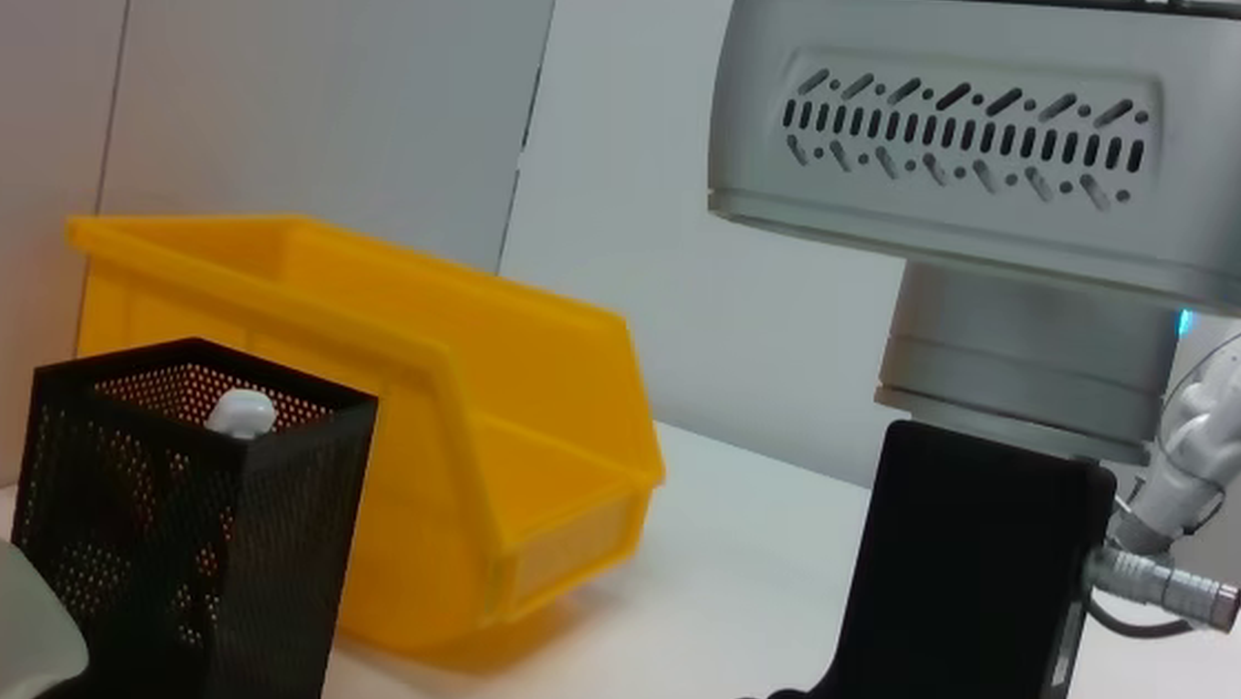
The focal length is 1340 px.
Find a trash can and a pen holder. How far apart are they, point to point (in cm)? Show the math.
Trash can: at (447, 430), depth ≈ 45.6 cm
Pen holder: at (182, 585), depth ≈ 36.2 cm
Offset in the image plane ≈ 7.2 cm
Depth offset = 45.6 - 36.2 = 9.4 cm
Total distance = sqrt(offset in the image plane^2 + depth offset^2) = sqrt(7.2^2 + 9.4^2) = 11.8 cm
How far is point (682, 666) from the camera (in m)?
0.534
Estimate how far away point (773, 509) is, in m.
0.754
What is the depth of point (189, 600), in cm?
36.2
